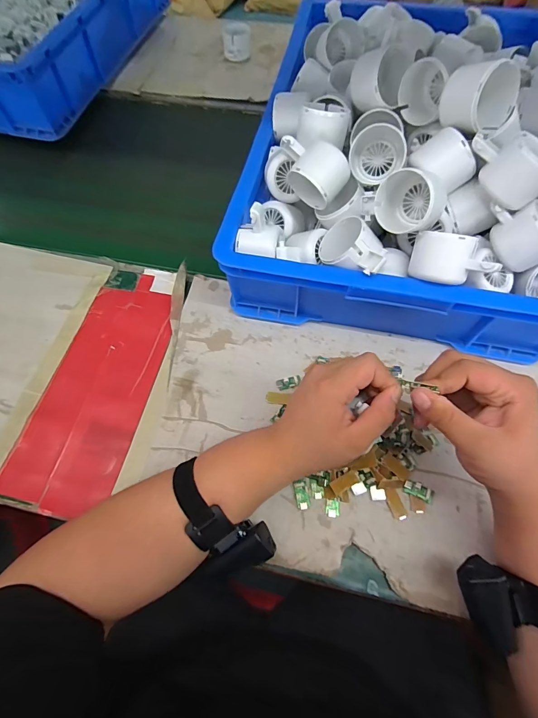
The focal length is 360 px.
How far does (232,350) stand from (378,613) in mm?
385

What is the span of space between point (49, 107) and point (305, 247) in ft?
1.86

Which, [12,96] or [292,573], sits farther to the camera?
[12,96]

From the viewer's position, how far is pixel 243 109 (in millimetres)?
708

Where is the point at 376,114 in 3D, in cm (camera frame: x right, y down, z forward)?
(12.3, -28.0, 40.9)

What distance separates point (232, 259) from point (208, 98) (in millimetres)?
520

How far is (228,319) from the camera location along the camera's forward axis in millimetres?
496

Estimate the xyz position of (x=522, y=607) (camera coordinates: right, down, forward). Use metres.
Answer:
(0.209, 0.205, 0.295)

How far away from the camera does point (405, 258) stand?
15.69 inches

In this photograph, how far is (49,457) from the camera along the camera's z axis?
1.392 feet

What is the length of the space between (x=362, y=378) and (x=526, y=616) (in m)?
0.24

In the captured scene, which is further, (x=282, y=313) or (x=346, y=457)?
(x=282, y=313)

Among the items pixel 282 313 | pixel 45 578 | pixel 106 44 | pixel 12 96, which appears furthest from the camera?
pixel 106 44

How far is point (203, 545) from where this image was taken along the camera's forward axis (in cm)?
32.3

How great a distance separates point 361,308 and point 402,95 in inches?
9.59

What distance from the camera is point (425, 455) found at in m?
0.41

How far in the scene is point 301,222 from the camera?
0.47m

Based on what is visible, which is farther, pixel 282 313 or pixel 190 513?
pixel 282 313

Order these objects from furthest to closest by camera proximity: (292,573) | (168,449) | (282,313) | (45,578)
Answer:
(282,313), (168,449), (292,573), (45,578)

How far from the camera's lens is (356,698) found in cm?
37.2

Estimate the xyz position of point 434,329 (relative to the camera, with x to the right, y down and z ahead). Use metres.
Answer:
(0.217, -0.038, 0.469)

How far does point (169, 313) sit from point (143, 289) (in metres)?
0.06

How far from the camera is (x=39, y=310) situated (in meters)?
0.52
